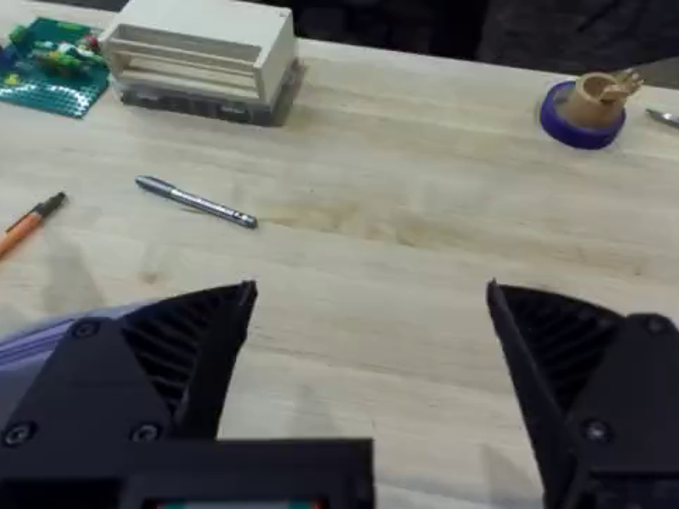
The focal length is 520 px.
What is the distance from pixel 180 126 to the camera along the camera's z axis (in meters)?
0.621

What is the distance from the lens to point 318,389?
1.458 ft

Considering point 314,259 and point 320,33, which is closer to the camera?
point 314,259

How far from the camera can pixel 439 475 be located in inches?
15.96

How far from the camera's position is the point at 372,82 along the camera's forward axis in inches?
26.10

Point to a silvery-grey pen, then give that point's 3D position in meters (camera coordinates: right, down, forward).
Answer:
(195,202), at (-0.150, -0.054, 0.549)

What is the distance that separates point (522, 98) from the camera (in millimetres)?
645

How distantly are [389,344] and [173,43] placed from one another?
0.412m

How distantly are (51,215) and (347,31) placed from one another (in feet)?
5.817

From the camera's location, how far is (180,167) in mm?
585

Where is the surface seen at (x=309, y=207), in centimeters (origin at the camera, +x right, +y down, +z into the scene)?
(-3.2, -5.1, 55.2)

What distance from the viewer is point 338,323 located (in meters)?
0.478

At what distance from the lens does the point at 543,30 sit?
2161mm

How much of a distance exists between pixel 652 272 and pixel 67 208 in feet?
1.978

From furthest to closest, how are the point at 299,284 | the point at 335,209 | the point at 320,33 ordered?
the point at 320,33 > the point at 335,209 > the point at 299,284

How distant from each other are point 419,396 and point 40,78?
60.4cm

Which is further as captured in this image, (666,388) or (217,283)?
(217,283)

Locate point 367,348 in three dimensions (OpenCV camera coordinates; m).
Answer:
(0.025, 0.084, 0.464)
